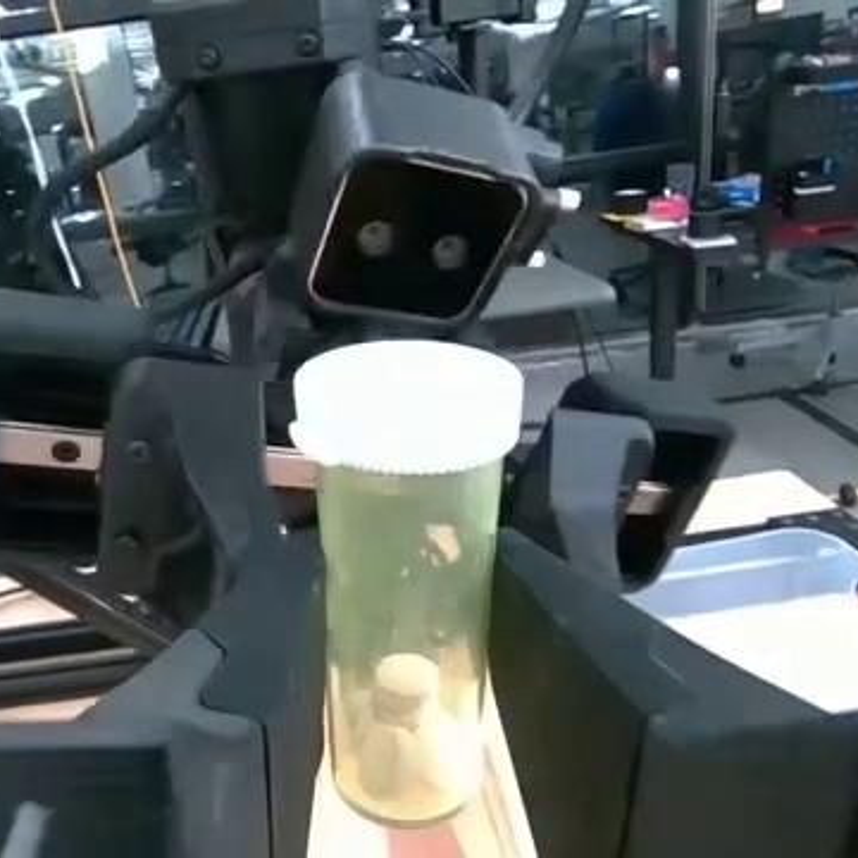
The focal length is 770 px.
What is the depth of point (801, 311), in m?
3.274
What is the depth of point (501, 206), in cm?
16.5
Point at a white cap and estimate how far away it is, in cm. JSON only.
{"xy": [411, 403], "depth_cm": 9.1}
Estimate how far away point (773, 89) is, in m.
1.793
